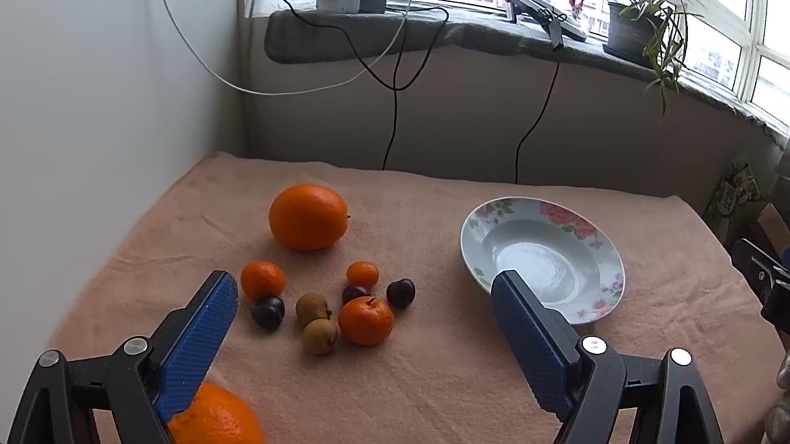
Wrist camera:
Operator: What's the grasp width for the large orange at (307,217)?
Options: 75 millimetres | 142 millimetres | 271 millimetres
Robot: 75 millimetres
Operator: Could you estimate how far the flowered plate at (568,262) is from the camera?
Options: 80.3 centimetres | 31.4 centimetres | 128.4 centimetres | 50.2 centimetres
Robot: 31.4 centimetres
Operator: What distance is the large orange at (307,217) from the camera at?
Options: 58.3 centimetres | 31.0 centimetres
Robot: 31.0 centimetres
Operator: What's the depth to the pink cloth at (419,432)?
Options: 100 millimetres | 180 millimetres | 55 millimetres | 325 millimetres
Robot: 180 millimetres
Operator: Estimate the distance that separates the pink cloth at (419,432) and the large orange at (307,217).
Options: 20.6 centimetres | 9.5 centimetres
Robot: 20.6 centimetres
